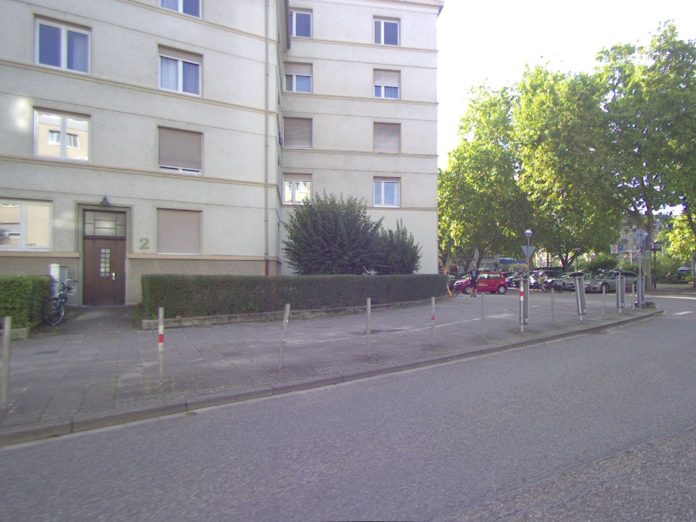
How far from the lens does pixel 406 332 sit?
351 inches

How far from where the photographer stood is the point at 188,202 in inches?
673

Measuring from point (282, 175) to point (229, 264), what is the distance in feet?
26.2

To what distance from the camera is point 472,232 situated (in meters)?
61.3

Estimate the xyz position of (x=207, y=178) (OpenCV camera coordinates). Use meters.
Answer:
(-5.56, -3.15, 17.42)

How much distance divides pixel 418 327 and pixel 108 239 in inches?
488

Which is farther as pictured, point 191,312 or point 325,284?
point 325,284

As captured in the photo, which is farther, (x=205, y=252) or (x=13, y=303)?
(x=205, y=252)

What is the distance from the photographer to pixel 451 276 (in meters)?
33.8

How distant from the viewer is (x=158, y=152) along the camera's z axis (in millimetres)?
16896

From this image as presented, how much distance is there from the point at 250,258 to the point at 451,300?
27.6ft

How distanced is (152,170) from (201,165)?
178 centimetres

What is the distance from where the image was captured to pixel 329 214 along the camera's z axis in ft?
49.0

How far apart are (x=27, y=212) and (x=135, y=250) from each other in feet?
11.2

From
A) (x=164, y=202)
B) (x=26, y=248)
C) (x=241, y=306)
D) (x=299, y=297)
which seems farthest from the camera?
(x=164, y=202)

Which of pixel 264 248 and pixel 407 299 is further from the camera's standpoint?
pixel 264 248

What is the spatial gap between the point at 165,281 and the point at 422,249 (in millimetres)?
16946

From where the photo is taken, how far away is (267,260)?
18.5 metres

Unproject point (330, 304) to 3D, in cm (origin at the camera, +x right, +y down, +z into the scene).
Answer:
(-51, 124, 1287)

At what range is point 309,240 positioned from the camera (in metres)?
15.4

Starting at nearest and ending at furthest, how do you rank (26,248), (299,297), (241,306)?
(241,306) → (299,297) → (26,248)

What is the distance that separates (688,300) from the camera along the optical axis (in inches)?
657

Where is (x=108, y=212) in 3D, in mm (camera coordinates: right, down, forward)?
(-8736, -1687, 16290)
